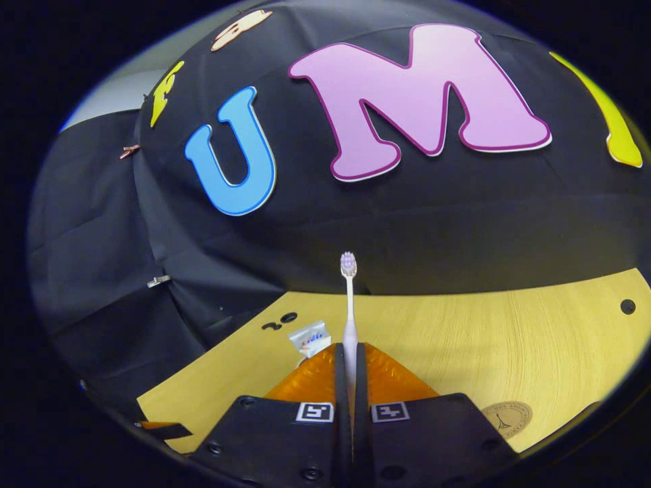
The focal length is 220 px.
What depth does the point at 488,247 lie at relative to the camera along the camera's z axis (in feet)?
1.01

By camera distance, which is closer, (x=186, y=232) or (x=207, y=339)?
(x=186, y=232)

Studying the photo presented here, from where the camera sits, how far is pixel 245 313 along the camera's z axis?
777mm

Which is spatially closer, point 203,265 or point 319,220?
point 319,220

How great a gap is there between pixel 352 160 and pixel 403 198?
11.2 centimetres

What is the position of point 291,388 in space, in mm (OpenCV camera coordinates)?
(-17, 73, 78)

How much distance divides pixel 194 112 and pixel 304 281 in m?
0.66

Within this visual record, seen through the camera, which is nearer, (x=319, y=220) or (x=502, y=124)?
(x=502, y=124)

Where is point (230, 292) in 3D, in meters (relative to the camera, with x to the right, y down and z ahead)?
(-0.362, 0.203, 0.756)

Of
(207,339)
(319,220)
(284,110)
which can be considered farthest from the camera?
(207,339)

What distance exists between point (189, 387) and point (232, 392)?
143 mm

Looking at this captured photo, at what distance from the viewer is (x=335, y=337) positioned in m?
0.42

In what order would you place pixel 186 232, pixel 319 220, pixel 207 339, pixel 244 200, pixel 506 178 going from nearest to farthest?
pixel 506 178
pixel 319 220
pixel 244 200
pixel 186 232
pixel 207 339

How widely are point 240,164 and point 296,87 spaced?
23.4cm

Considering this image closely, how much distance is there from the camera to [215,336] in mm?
817

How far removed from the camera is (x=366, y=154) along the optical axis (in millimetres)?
325

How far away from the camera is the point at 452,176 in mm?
280

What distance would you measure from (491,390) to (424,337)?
178mm

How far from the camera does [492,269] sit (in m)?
0.32

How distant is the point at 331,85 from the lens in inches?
10.86

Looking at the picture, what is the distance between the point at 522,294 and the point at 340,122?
1.653ft

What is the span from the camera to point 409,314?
1.346ft

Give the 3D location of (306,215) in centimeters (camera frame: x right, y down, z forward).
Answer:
(-4.0, -6.7, 45.7)
